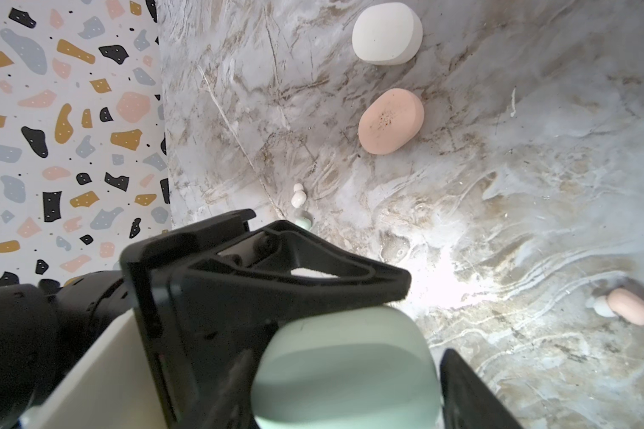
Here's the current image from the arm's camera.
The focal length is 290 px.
Prompt: Say whether the closed pink case near (390, 121) appears up or down from the mint green charging case near (343, 379) in the image.
[A] down
[B] up
Response: [B]

Prompt: To put the closed pink case near (390, 121) at the closed white case near (387, 33), which way in the frame must it move? Choose up or down.
[A] down
[B] up
Response: [B]

Prompt: Is the gripper currently left of the closed pink case near (390, 121)?
[A] Yes
[B] No
Response: [A]

Prompt: The closed pink case near (390, 121) is the goal; which way does the mint green charging case near (343, 379) move relative to the camera: farther or closer?
[A] farther
[B] closer
Response: [A]

Prompt: In image coordinates, is the end effector's position right of the closed white case near (387, 33)?
[A] Yes
[B] No
Response: [B]

Prompt: Along the camera's depth axis, is the mint green charging case near (343, 379) farther or closer than the closed white case near (387, 33)?
[A] farther
[B] closer
Response: [B]

